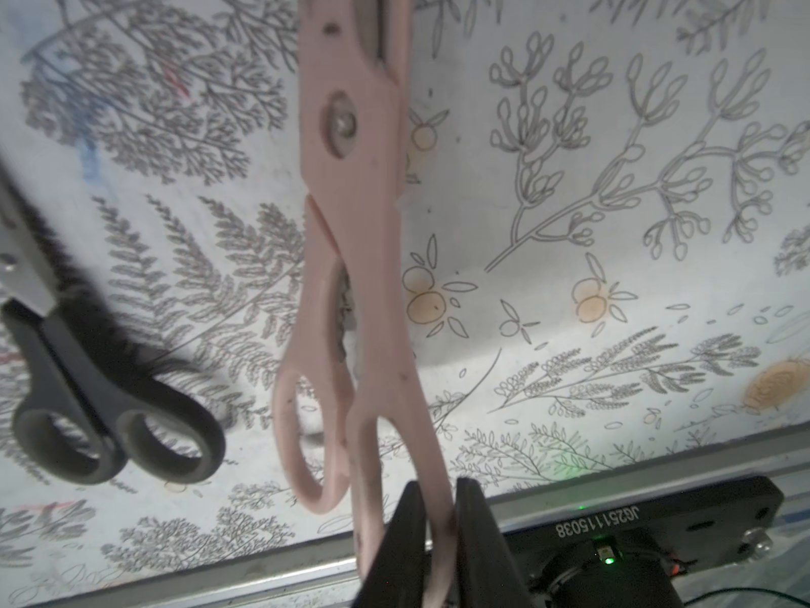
fingertip plane to the pale pink scissors at (x=356, y=39) = 0.02 m
jaws-to-black-handled scissors at (x=89, y=387) translation = Left: 0.10 m, up: 0.02 m, forward: 0.02 m
offset from gripper axis to the pale pink scissors at (x=356, y=39) = Left: 0.02 m, up: 0.10 m
